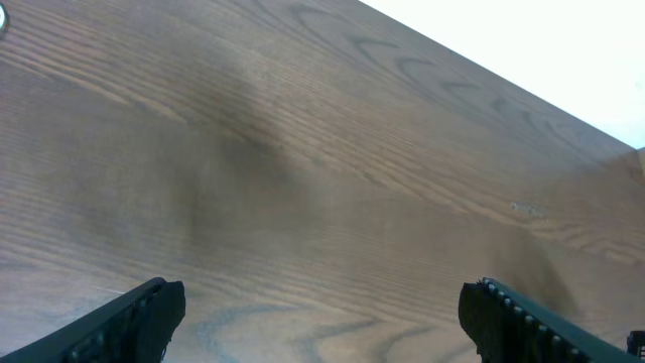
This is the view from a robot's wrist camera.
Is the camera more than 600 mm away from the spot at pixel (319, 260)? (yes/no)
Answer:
no
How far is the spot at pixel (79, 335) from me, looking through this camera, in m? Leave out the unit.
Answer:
0.062
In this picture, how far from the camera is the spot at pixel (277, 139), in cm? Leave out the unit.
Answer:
42.5
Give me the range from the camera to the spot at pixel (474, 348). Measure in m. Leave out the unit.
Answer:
0.449
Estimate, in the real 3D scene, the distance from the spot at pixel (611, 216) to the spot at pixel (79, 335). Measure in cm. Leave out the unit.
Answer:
94.3
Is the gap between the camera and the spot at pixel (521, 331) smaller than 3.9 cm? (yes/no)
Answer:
no
